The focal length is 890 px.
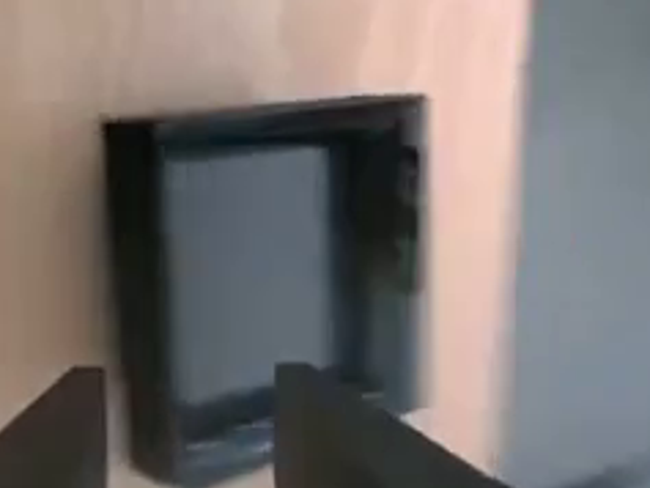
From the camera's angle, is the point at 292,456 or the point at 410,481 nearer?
the point at 410,481

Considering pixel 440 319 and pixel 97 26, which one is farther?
pixel 440 319

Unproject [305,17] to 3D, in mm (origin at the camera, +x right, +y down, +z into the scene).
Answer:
(-5, -48, 192)

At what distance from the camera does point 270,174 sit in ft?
0.562

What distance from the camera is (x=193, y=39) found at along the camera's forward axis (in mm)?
173

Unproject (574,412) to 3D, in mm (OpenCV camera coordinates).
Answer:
(521, 366, 2097)

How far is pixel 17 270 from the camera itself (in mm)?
153

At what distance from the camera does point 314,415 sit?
0.303 ft

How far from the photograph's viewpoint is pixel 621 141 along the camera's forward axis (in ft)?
6.799

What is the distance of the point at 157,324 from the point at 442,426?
4.24 inches

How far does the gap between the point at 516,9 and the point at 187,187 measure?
116mm

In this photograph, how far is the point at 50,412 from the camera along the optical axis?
8.4 centimetres

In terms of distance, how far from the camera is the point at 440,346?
0.767ft

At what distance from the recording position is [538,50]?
185.3 cm

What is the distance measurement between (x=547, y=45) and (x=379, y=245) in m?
1.774

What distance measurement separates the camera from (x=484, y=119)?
0.234 meters

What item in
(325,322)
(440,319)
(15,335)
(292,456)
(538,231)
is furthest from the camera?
(538,231)

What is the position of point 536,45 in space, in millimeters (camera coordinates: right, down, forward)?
(388, -381, 1844)

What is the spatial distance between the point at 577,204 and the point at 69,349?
6.303ft

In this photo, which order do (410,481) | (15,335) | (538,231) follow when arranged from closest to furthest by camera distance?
1. (410,481)
2. (15,335)
3. (538,231)

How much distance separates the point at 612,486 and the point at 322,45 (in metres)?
2.229

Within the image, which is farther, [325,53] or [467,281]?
[467,281]

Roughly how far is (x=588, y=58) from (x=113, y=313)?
191.8cm
